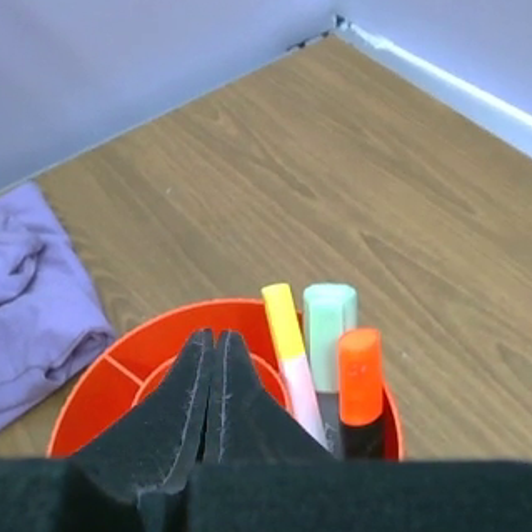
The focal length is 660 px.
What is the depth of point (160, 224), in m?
0.499
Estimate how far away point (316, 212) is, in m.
0.483
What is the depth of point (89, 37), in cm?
56.4
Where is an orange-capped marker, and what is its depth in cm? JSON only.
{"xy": [362, 342], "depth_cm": 26.0}
